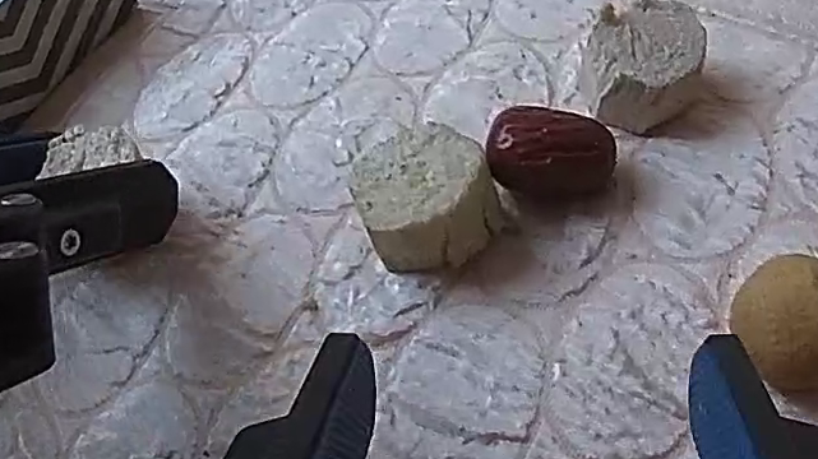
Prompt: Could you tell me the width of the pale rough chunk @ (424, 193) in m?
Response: Around 0.027 m

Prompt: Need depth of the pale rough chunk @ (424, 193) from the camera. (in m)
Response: Around 0.157 m

